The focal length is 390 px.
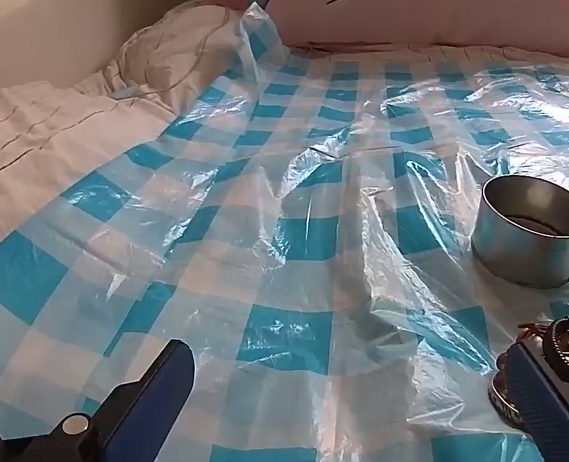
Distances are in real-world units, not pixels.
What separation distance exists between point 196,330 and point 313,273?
10.4cm

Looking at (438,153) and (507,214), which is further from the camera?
(438,153)

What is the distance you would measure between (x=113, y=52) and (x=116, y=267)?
0.785 meters

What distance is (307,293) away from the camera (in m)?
0.281

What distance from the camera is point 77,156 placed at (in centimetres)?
33.8

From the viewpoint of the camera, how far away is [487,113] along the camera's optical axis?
1.753ft

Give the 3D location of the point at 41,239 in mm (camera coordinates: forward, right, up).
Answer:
(248, -184, -6)

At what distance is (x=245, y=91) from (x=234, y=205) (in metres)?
0.344

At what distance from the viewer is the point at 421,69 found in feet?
2.491

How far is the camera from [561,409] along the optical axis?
0.061 m

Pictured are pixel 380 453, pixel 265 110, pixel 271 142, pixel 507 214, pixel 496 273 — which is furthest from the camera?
pixel 265 110

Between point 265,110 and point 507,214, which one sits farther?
point 265,110

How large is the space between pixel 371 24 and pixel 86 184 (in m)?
0.795

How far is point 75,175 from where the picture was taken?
1.036 feet

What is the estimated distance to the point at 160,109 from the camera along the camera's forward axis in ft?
1.872

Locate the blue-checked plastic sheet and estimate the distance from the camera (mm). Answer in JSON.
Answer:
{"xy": [287, 267], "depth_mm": 305}

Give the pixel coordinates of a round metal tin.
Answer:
(535,229)

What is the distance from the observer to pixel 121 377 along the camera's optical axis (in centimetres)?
19.3

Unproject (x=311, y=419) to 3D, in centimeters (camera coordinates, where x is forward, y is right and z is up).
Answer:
(18.5, 1.1, -9.8)
